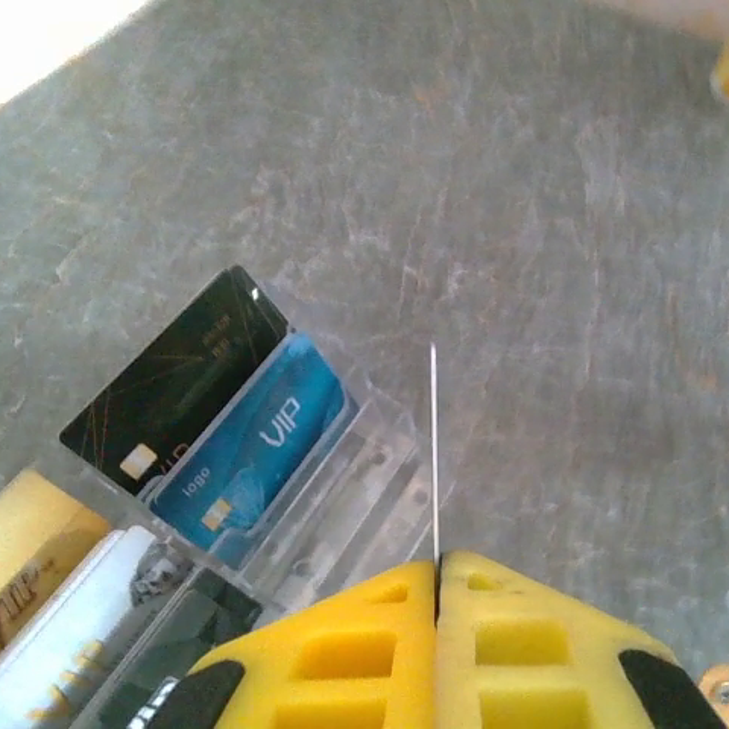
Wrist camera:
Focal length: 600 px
* **the card near [132, 433] depth estimate (metres):** 0.212
* **the card near [132, 433] real-world length (metres):** 0.089
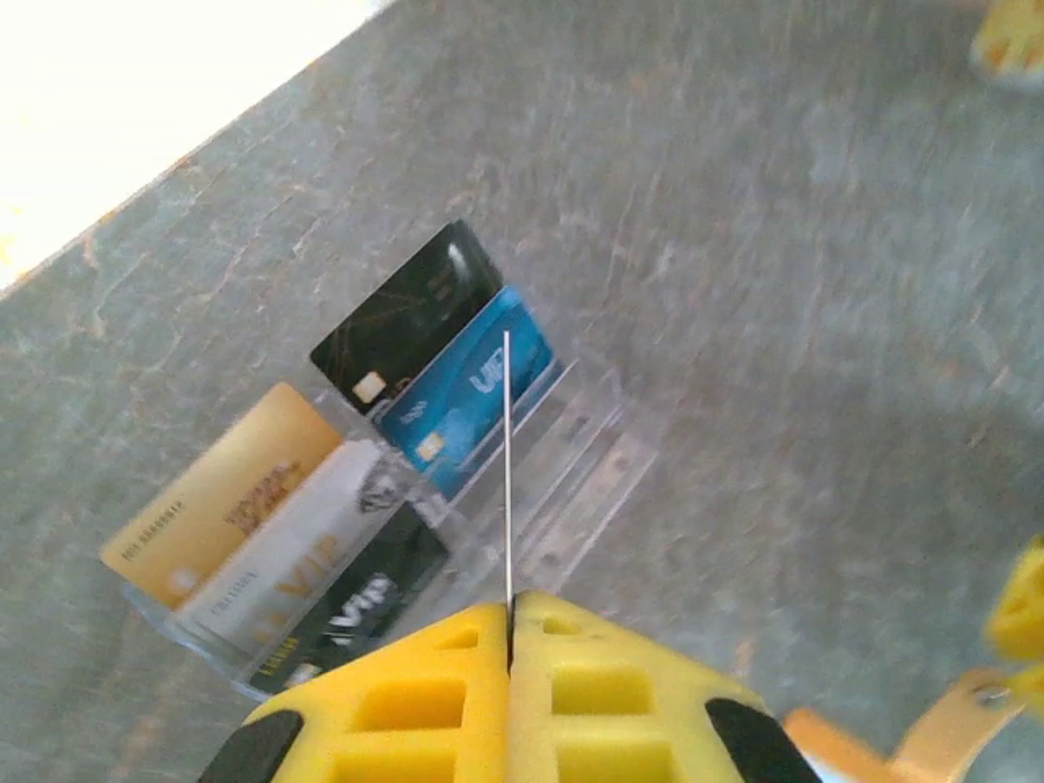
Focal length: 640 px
* **the black card near [371, 358] depth estimate (metres):** 0.259
* **the black card near [371, 358] real-world length (metres):** 0.087
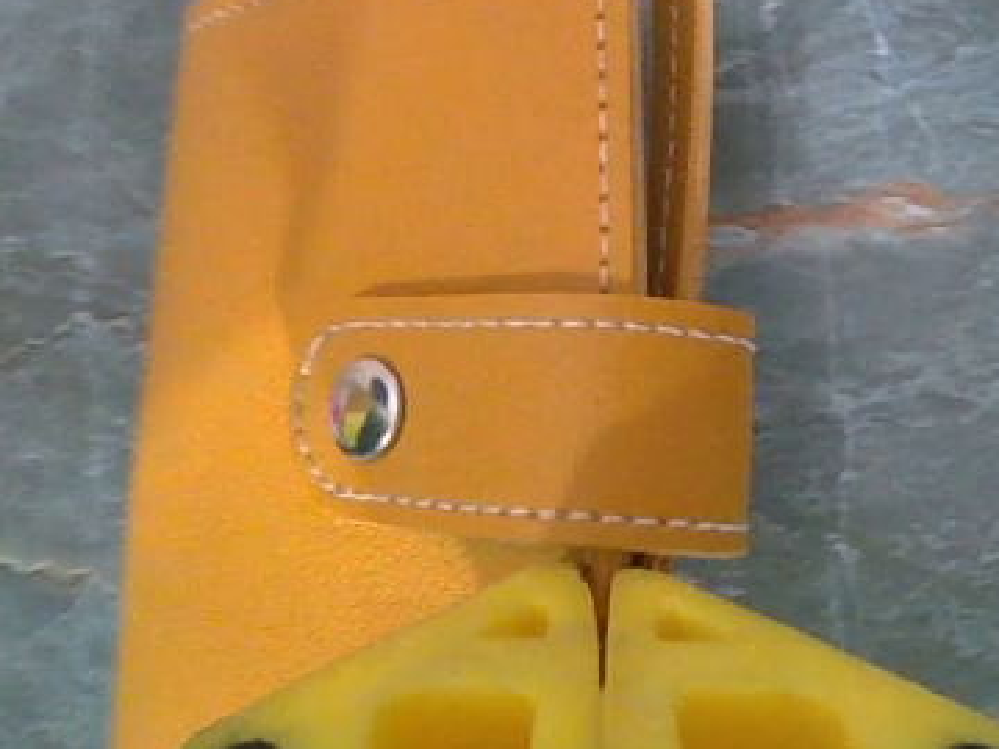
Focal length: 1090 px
* **the strap near [584, 420] depth estimate (metres):** 0.093
* **the strap near [584, 420] real-world length (metres):** 0.045
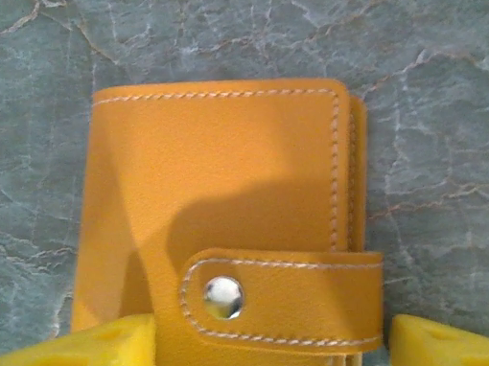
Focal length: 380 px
* **the strap near [311, 302] depth estimate (metres):** 0.078
